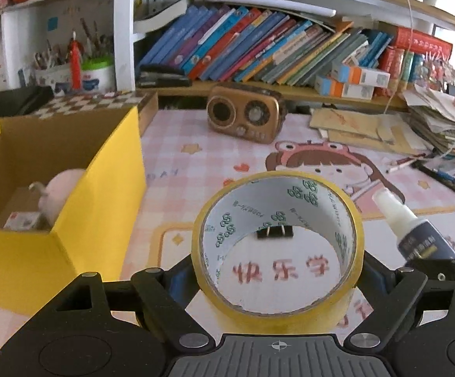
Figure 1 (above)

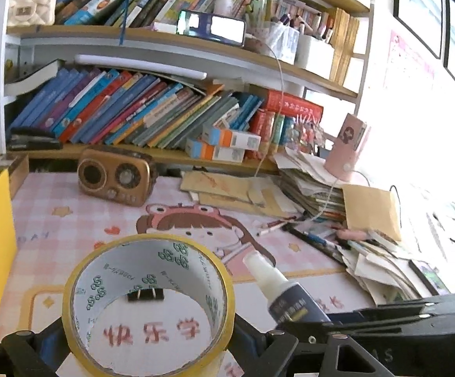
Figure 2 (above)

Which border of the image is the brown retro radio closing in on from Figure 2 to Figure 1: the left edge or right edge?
Right edge

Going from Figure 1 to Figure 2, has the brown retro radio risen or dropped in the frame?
Dropped

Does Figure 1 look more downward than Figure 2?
Yes

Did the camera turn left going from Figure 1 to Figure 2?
No

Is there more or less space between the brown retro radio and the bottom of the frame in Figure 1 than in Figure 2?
More

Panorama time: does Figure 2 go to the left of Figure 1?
No

